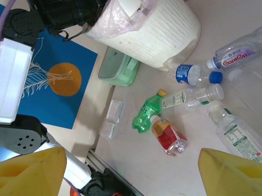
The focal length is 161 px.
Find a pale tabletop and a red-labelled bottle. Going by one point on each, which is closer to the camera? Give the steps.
Pale tabletop: pixel (135, 164), depth ≈ 55.3 cm
Red-labelled bottle: pixel (169, 138), depth ≈ 40.3 cm
Compare the depths: 40.3 < 55.3
Closer to the camera: red-labelled bottle
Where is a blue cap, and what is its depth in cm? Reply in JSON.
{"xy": [216, 77], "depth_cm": 38.5}
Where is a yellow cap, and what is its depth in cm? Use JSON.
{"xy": [162, 92], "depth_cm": 50.2}
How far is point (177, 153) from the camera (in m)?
0.429
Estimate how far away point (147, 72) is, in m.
0.667
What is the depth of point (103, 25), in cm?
37.2
